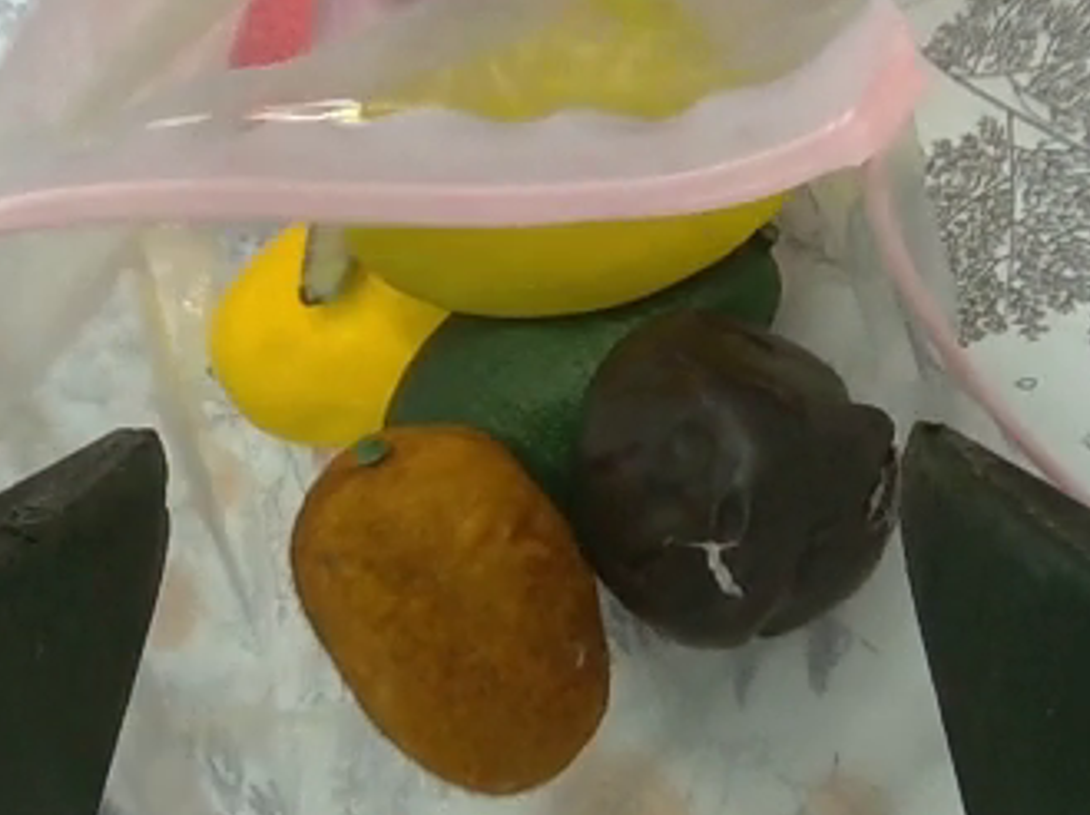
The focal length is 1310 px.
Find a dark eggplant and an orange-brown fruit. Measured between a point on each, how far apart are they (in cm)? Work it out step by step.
Dark eggplant: at (737, 478), depth ≈ 21.0 cm
Orange-brown fruit: at (452, 597), depth ≈ 21.5 cm
Difference across the image ≈ 5.1 cm
Depth difference = 21.5 − 21.0 = 0.5 cm
Total distance = √(difference across the image² + depth difference²) = √(5.1² + 0.5²) = 5.1 cm
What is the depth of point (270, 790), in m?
0.364
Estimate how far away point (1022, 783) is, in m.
0.112
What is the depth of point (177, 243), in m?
0.442
